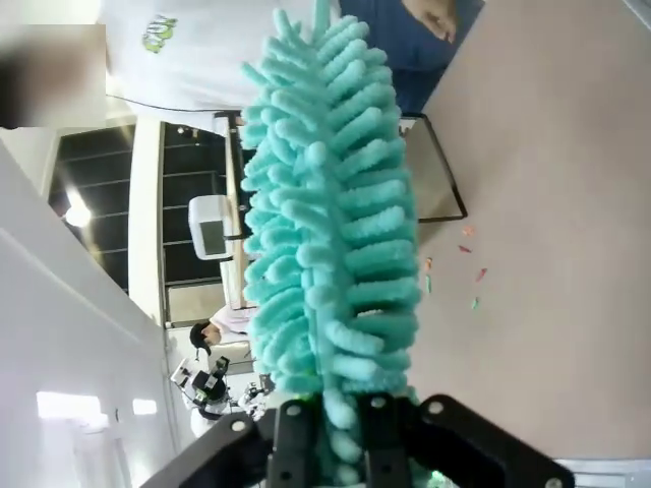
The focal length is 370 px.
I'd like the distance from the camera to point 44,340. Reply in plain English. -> The camera is separated from point 44,340 by 197 cm.
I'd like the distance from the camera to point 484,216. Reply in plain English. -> The camera is separated from point 484,216 by 50 cm.
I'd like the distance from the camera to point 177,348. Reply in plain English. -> The camera is separated from point 177,348 by 550 cm.
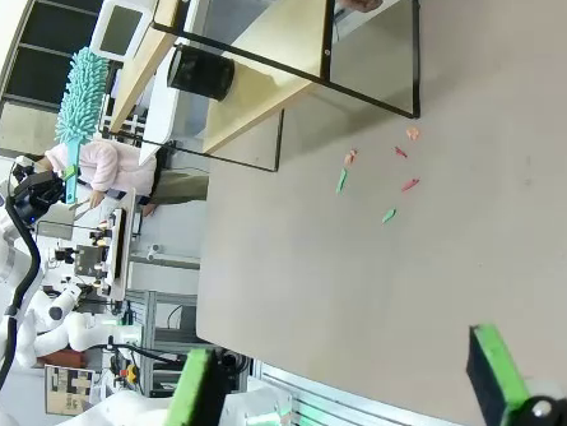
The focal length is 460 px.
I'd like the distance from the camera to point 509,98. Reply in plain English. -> The camera is separated from point 509,98 by 46 cm.
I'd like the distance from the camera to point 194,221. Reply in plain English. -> The camera is separated from point 194,221 by 428 cm.
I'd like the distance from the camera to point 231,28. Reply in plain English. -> The camera is separated from point 231,28 by 233 cm.
